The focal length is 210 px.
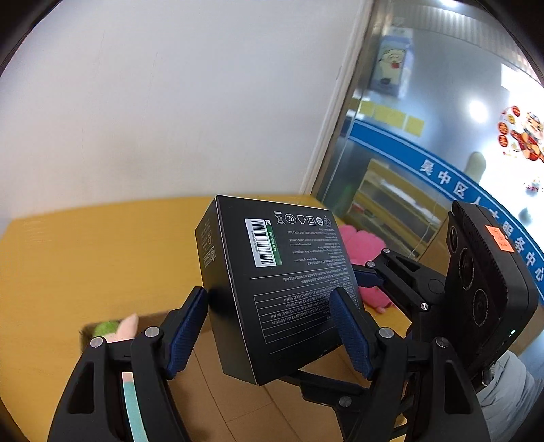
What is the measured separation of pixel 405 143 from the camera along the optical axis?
623 millimetres

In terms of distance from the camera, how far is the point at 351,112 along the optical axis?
0.75 m

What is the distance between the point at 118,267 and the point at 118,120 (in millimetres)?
390

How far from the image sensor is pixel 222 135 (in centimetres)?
64.5

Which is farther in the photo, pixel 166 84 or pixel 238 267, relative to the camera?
pixel 166 84

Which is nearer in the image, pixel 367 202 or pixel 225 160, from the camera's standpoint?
pixel 225 160

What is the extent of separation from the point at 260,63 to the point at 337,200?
2.201 ft

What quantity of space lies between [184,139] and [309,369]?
2.238 feet

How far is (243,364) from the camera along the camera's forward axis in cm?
9.3

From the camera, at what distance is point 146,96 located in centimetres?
40.6

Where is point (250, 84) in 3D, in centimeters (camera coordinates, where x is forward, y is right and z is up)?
(57.7, -6.4, 50.5)

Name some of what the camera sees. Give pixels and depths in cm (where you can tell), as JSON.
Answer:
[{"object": "black UGREEN box", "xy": [272, 289], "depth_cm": 10.9}, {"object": "yellow desk", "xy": [85, 255]}, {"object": "pink plush", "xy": [363, 252], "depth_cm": 51.0}]

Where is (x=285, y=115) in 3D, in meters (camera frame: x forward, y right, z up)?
(0.736, 0.066, 0.471)

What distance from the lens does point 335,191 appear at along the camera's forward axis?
923 millimetres

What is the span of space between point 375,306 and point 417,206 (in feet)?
1.52

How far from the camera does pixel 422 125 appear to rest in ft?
1.79

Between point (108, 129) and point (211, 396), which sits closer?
point (211, 396)

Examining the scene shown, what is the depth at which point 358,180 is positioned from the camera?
82.5 centimetres
